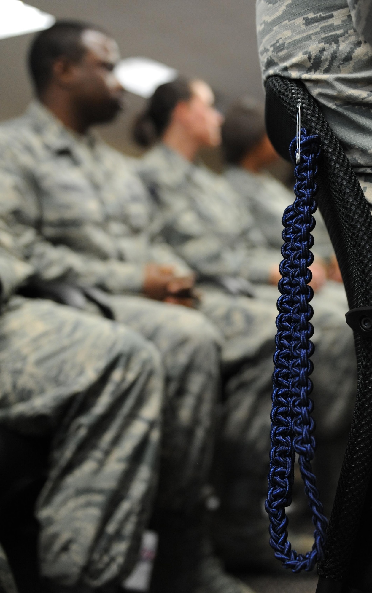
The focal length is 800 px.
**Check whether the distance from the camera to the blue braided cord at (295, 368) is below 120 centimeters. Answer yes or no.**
yes

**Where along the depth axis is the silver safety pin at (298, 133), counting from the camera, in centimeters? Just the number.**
61.2

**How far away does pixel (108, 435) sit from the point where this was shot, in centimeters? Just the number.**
79.0

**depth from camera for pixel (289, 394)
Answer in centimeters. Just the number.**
60.6

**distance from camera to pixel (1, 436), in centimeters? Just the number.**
77.7

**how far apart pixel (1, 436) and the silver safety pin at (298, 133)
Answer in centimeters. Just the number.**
40.7

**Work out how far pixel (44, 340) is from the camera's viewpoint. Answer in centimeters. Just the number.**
81.7

